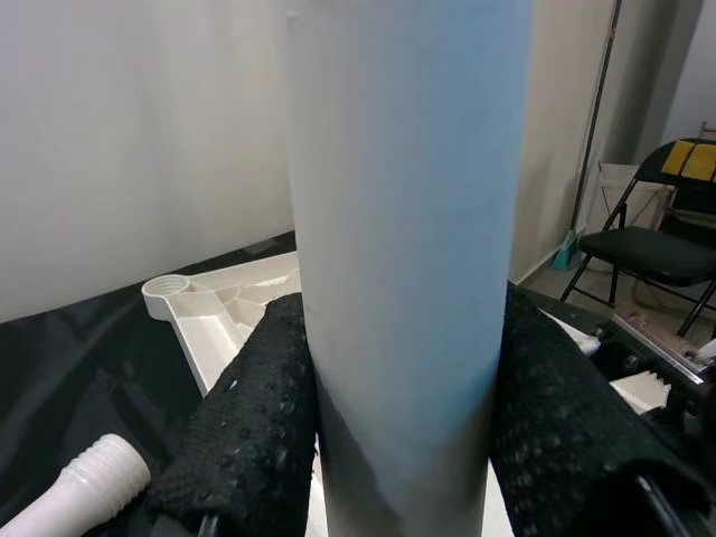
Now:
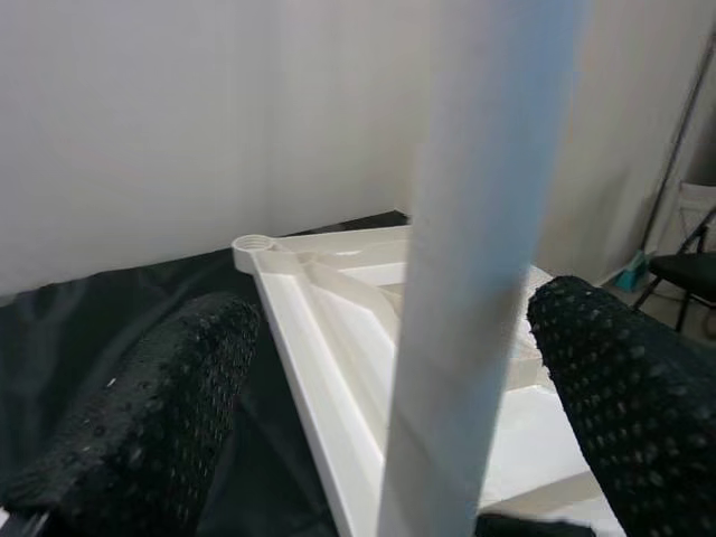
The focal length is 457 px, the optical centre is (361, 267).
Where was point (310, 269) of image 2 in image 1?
[234, 306]
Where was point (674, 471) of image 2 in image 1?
on the gripper
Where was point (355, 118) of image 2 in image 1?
[268, 136]
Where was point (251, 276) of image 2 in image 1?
[168, 323]
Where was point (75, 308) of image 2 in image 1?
out of view
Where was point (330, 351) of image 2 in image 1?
hidden
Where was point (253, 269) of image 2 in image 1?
[169, 315]
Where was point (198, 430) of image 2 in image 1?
on the gripper
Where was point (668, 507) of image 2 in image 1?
on the gripper
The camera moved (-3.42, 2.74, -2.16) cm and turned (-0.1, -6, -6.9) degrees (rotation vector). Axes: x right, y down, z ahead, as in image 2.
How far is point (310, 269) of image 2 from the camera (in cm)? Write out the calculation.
Match in image 1: (234, 306)
Lens distortion: small
With the camera's turn undone = (234, 306) rotated by (0.1, 6, 6.9) degrees = (281, 292)
Disparity in x = 281 - 310 = -29 px
Pixels from centre = 281 - 361 = -80 px
Depth = (focal length · move right - pixels from centre · move ahead) / disparity = (457 · (-3.42) - (-80) · (-2.16)) / (-29) = (-1562.94 - 172.8) / (-29) = -1735.74 / (-29) = 59.9 cm
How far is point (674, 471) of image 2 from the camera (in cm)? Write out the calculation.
Match in image 1: it moves with the camera, so can't triangulate
Depth by eye ≈ 6.1 cm
